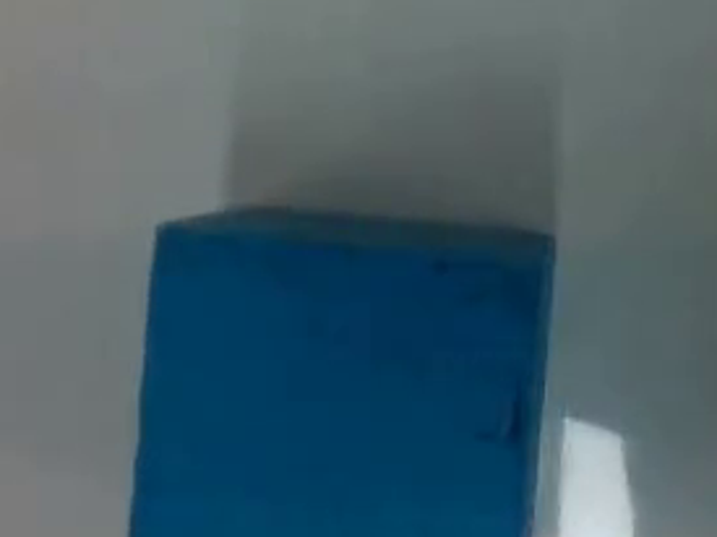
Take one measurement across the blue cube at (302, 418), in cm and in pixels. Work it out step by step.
Physical size: about 5.0 cm
Endpoints: (139, 405), (539, 439)
Size in the image = sqrt((539 - 139)^2 + (439 - 405)^2) = 401 px
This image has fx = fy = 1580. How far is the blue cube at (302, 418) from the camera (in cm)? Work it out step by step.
Distance = focal length * physical size / size in the image = 1580 * 5.0 / 401 = 19.7 cm
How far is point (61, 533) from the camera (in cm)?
25.4
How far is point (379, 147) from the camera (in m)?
0.249
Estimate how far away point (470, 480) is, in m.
0.196
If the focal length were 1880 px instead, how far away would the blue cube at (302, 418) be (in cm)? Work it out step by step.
Distance = focal length * physical size / size in the image = 1880 * 5.0 / 401 = 23.4 cm
